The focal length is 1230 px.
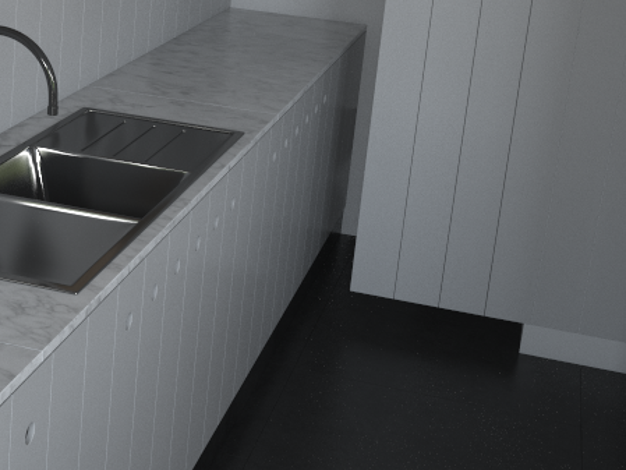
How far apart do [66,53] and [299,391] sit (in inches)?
50.2

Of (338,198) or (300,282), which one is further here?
(338,198)

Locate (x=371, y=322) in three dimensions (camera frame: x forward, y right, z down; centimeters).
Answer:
(440, 20, 30)

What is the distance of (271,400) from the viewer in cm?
376

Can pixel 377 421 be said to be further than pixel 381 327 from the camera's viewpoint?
No

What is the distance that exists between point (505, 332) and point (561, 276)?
0.36m

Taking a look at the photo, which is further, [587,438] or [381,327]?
[381,327]

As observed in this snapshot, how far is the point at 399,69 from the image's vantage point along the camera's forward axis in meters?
4.07

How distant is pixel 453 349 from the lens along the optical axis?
4270 mm

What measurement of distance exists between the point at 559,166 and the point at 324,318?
960 millimetres

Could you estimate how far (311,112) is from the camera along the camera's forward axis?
13.0 feet

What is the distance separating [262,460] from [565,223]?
135 cm

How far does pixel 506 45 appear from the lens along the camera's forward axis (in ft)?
13.1

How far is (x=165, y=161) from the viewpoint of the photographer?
9.51 feet

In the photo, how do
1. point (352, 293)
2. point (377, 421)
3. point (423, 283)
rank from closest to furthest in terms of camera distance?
point (377, 421) → point (423, 283) → point (352, 293)

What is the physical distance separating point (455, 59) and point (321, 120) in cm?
49

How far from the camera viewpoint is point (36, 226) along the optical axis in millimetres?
2513

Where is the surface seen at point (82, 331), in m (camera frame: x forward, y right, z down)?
(2.08, -0.39, 0.16)

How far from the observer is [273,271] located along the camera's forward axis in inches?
149

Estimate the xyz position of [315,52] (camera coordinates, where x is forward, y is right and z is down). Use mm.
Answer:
(4301, 10, -639)

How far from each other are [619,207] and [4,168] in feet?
7.01

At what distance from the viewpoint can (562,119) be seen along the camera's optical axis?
403 centimetres

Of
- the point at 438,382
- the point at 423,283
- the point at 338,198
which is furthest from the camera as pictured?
the point at 338,198
